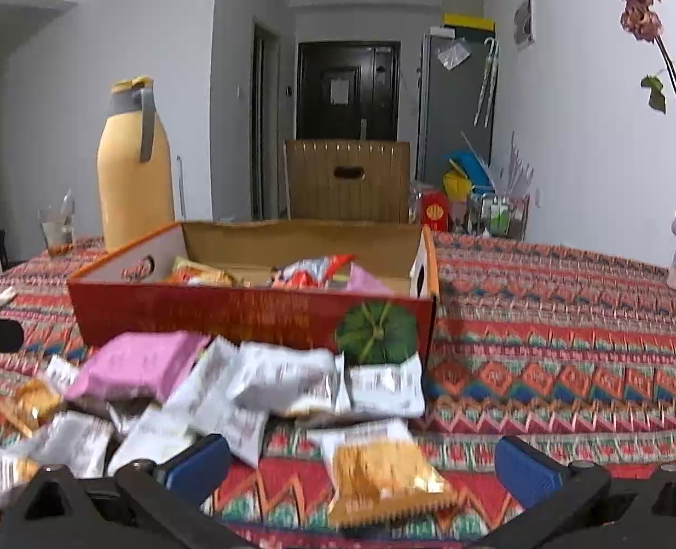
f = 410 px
Range to pixel (497,211)?
1. 1.9 metres
2. 1.3 metres
3. 0.8 metres
4. 0.6 metres
-> 1.
How far is pixel (425,145) from me, looking through this camera?
1. 1.6 metres
2. 0.8 metres
3. 2.9 metres
-> 3.
Pixel (81,164) — depth?
1. 11.4 metres
2. 2.8 metres
3. 4.5 metres
4. 7.2 metres
-> 2.
Please estimate how far pixel (425,145) lies from pixel (526,74).
1. 1.1 metres
2. 0.7 metres
3. 0.4 metres
-> 1.
How much extra depth does pixel (92,100) have over pixel (526,74)?
1. 0.7 metres
2. 0.4 metres
3. 0.2 metres
4. 0.1 metres
-> 1.
closest to cam between pixel (618,492) and pixel (317,55)?
1. pixel (618,492)
2. pixel (317,55)
-> 1.
